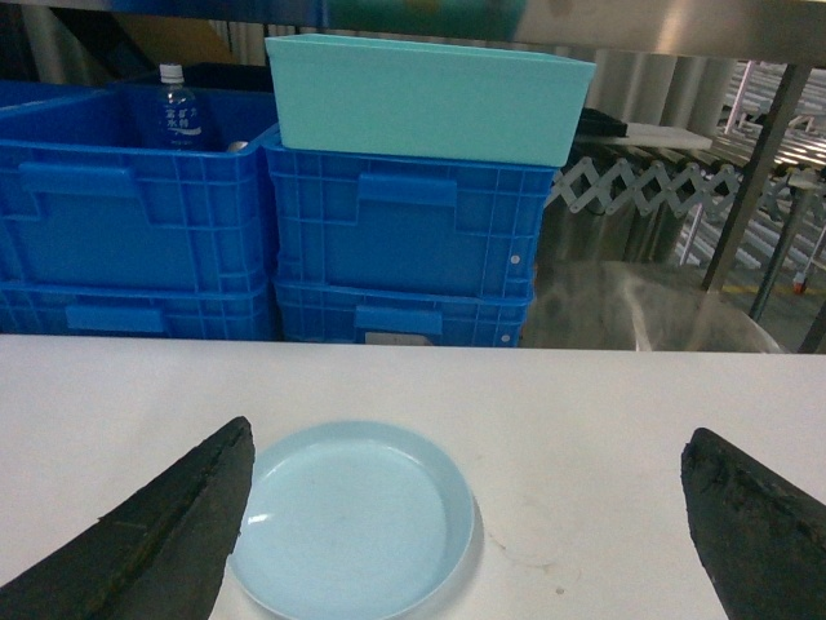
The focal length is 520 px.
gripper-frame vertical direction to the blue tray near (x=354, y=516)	Down
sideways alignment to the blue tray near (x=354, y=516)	Left by 2.5 inches
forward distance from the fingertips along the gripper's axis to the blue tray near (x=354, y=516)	7.3 inches
